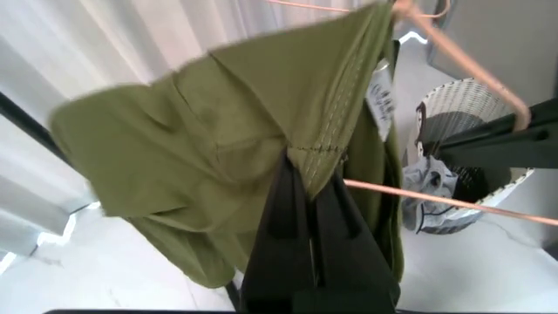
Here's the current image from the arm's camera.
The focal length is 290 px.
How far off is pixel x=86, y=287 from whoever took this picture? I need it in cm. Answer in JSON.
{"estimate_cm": 121.3}
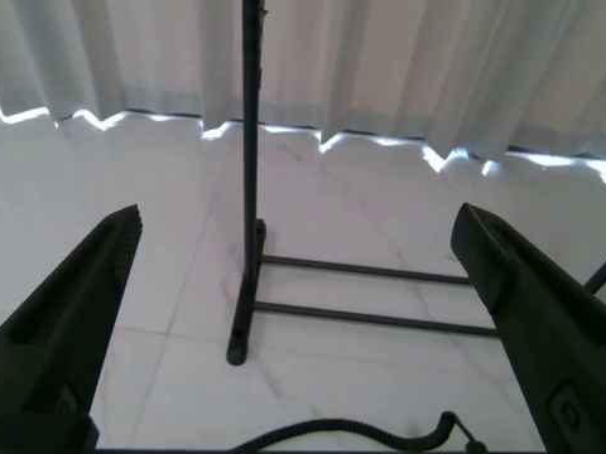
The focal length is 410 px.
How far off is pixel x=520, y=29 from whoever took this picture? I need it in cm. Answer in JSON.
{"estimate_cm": 120.9}
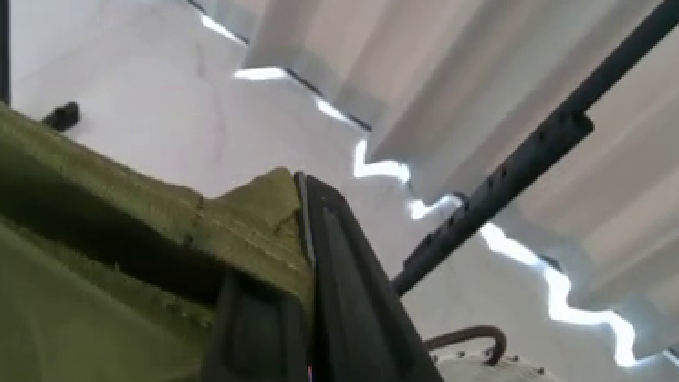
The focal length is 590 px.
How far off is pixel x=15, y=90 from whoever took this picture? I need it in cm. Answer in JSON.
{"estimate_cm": 120.5}
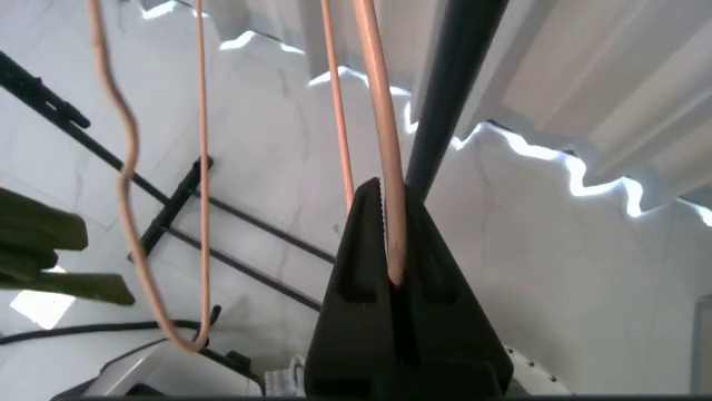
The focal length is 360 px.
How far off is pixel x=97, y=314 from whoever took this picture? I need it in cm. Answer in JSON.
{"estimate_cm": 105.1}
